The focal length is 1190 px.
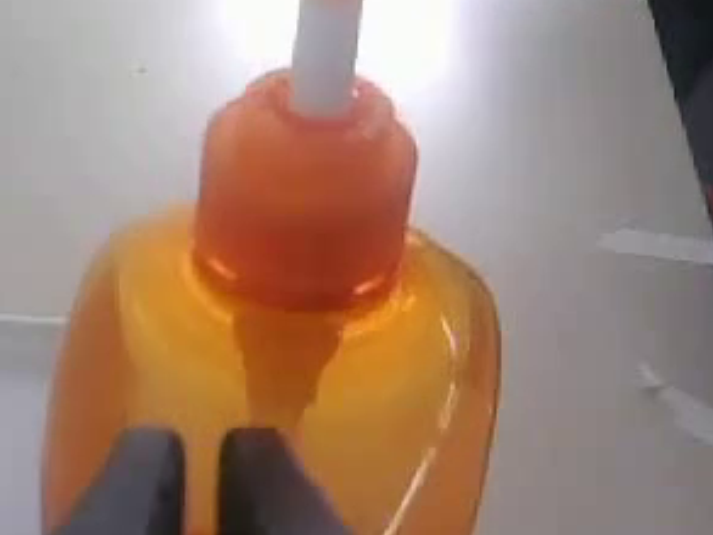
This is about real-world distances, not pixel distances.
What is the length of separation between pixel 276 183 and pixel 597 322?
0.365 m

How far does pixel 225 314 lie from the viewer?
19.1 centimetres

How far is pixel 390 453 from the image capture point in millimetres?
192

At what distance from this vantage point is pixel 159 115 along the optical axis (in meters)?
0.598

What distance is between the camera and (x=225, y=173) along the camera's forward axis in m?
0.182

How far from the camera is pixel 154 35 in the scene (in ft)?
2.177

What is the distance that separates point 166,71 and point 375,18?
0.498 ft

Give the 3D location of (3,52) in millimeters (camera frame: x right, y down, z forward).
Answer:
(-191, -117, 632)

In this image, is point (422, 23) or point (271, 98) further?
point (422, 23)

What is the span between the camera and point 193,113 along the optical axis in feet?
1.983

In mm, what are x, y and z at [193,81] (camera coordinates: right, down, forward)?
(-86, -99, 630)

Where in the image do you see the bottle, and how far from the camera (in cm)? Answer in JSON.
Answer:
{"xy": [397, 329], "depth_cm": 19.7}

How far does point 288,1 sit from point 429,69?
0.101 metres

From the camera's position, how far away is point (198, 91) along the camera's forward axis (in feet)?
2.039

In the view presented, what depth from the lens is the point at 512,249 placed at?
0.557 metres

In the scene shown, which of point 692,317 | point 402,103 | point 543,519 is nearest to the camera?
point 543,519

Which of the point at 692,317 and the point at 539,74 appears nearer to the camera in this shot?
the point at 692,317

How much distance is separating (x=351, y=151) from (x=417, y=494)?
0.057 m
